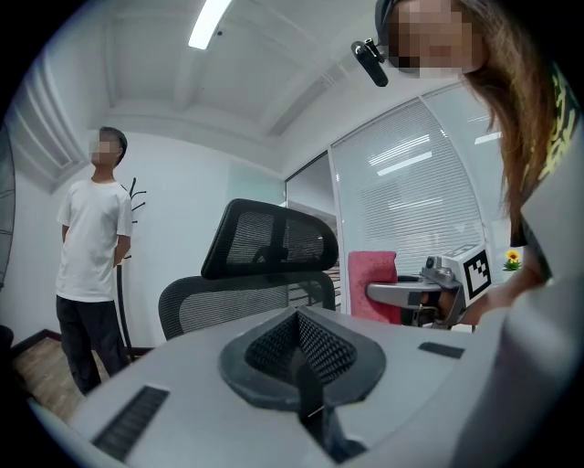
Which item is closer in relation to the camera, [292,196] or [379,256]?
[379,256]

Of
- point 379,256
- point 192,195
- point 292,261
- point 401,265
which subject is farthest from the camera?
point 192,195

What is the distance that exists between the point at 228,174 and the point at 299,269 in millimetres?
1725

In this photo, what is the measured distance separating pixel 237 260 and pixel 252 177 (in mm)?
1806

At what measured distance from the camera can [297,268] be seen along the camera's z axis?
1.281 feet

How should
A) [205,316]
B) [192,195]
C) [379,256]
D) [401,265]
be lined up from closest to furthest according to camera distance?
[379,256] → [205,316] → [401,265] → [192,195]

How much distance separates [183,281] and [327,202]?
1.45 meters

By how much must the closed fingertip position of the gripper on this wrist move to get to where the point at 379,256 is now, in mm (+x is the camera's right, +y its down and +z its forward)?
(116, -21, 70)

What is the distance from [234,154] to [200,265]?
156.5 cm

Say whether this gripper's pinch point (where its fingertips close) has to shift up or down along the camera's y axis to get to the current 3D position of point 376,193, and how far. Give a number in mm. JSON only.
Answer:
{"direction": "up", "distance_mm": 395}

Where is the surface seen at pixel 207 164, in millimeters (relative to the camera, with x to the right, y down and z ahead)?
(-1077, -882, 1456)

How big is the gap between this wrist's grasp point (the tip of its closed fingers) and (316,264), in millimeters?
306

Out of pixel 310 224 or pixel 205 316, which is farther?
pixel 310 224

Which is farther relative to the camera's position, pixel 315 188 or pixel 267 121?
pixel 267 121

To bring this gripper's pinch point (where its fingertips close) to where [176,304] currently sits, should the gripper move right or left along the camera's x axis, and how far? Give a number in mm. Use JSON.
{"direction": "left", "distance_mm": 249}

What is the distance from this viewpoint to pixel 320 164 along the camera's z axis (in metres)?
1.59

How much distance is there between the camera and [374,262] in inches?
7.12

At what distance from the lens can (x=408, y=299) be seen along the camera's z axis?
133mm

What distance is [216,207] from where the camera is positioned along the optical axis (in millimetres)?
1463

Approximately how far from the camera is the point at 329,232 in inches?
15.77

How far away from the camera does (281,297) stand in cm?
39.5

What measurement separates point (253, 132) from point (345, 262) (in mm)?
2507

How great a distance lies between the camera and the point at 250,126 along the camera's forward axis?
2.03m

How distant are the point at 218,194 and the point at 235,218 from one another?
1.53m

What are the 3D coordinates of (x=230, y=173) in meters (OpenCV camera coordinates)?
(-0.821, -0.796, 1.617)

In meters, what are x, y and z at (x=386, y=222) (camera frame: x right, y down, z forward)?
(0.720, -0.091, 0.951)

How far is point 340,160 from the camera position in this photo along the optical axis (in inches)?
51.79
